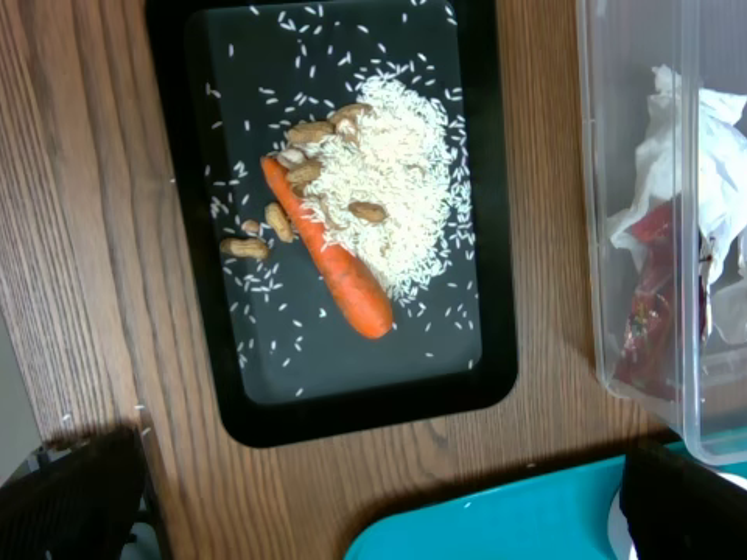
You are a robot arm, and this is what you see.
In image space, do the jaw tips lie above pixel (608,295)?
No.
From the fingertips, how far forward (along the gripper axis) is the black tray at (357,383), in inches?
About 8.2 inches.
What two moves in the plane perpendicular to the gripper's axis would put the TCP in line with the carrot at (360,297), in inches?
Left: 0.6 inches / down: 2.9 inches.
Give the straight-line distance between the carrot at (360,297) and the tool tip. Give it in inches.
About 8.6 inches.
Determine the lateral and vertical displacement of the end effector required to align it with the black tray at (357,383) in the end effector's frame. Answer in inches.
Left: 0.7 inches / down: 5.6 inches.
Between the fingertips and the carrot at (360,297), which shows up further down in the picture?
The fingertips.
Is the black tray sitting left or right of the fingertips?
Left.
